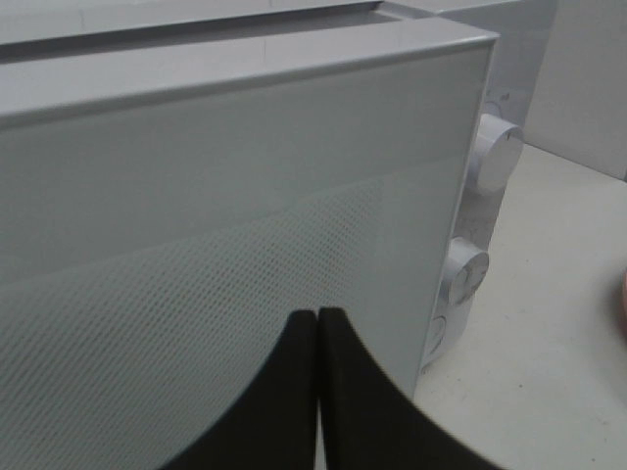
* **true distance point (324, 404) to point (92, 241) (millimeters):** 66
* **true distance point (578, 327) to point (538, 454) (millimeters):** 136
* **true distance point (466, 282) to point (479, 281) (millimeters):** 17
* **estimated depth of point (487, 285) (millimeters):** 448
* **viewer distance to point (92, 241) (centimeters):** 12
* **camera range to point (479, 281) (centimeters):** 29
